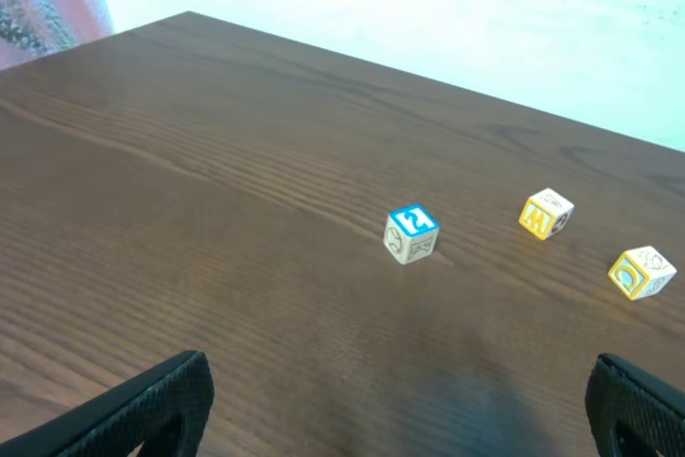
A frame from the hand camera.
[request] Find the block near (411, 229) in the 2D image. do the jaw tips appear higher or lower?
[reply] Lower
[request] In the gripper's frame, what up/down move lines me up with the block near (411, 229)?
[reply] Down 6.1 cm
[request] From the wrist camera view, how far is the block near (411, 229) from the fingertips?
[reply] Approximately 21.0 cm
